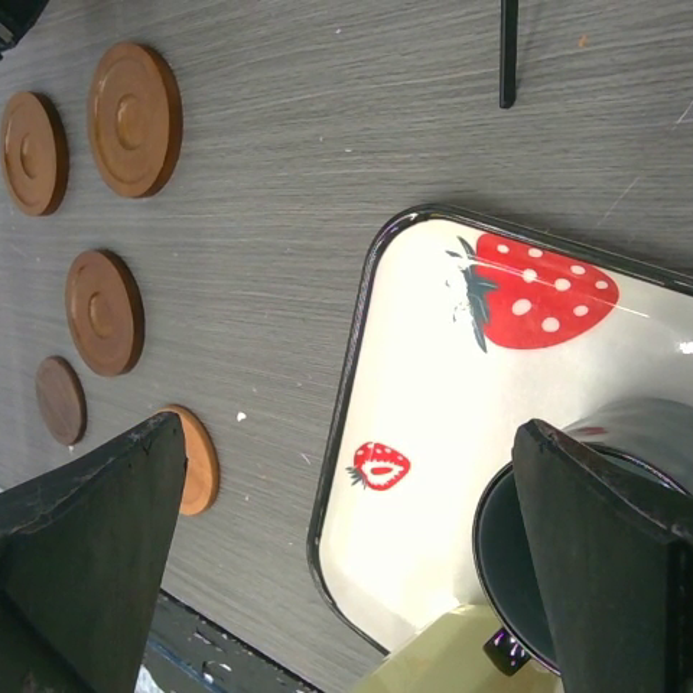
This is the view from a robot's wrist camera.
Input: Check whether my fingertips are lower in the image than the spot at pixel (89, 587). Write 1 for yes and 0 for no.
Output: 0.
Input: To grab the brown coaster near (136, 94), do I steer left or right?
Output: Left.
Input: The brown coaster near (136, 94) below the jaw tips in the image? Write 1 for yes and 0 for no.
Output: 0.
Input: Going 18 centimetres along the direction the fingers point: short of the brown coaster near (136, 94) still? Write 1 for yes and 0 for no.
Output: 1
